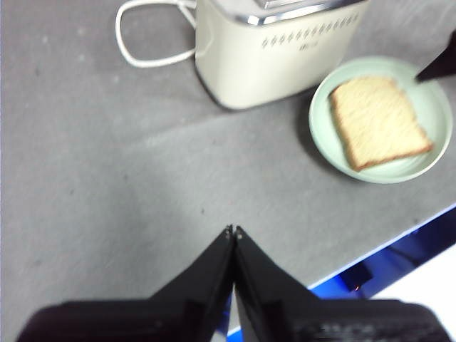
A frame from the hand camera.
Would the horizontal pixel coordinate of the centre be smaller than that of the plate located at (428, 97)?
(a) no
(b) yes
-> (b) yes
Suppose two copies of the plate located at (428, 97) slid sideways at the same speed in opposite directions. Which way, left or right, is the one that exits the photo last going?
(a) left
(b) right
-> (a) left
